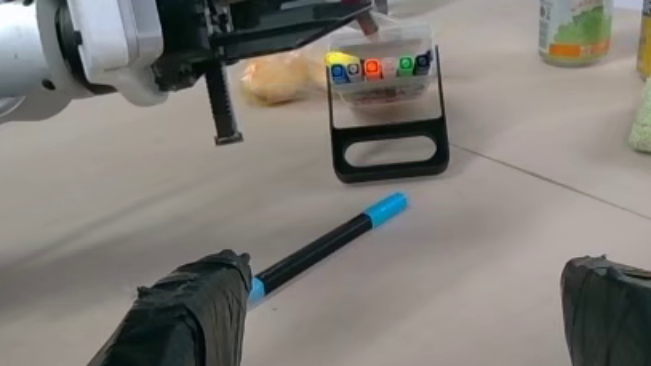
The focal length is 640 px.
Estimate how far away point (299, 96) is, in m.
0.569
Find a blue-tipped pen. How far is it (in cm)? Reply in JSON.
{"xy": [376, 214], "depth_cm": 36.6}
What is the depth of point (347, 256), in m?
0.346
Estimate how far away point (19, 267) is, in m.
0.380
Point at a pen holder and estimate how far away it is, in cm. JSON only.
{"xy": [387, 72], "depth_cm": 40.1}
